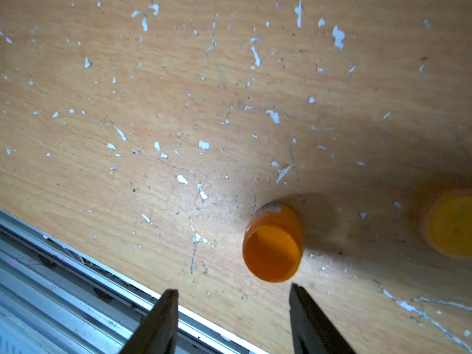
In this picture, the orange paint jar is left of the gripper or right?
right
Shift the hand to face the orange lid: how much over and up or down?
right: 11cm and up: 2cm
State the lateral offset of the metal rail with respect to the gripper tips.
left: 19cm
